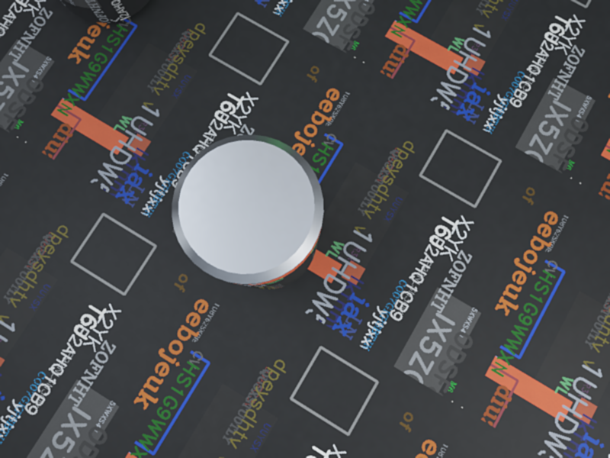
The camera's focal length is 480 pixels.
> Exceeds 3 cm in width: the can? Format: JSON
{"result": true}
